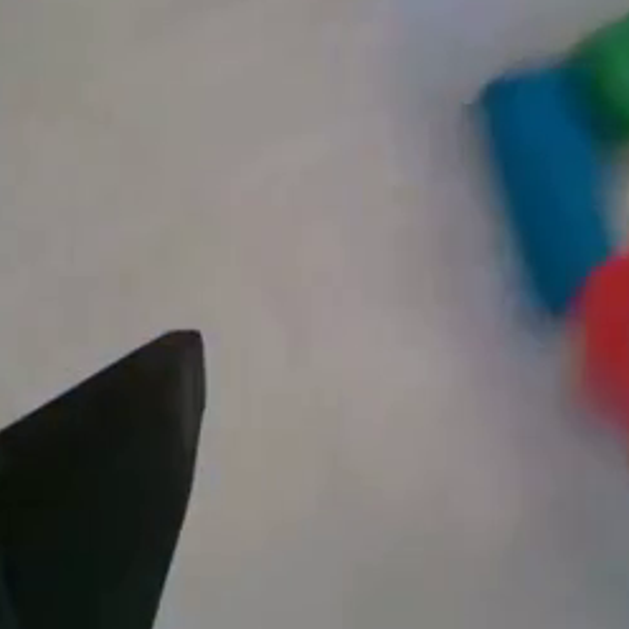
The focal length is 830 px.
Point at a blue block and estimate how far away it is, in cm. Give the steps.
Position in the image: (554, 171)
Endpoints: (503, 205), (609, 170)
Size in the image = sqrt((609 - 503)^2 + (205 - 170)^2) = 112 px
Real size: about 2.8 cm
Distance = focal length * real size / size in the image = 830 * 2.8 / 112 = 20.8 cm
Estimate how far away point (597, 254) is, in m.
0.192
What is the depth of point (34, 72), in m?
0.298
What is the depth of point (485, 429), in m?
0.218
